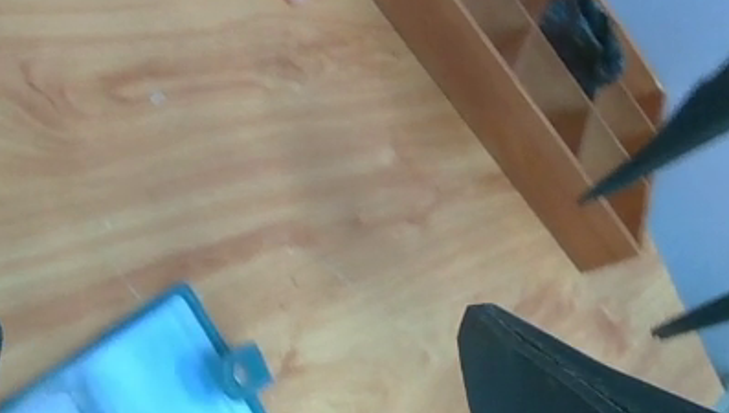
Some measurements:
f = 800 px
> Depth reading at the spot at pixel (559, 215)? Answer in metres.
0.638 m
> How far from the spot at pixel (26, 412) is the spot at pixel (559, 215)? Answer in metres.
0.456 m
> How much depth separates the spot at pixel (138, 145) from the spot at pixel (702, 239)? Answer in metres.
0.472 m
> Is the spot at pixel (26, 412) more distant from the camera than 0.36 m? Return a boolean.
false
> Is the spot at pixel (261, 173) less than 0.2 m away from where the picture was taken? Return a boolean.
false
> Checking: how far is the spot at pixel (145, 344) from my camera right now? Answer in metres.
0.325 m
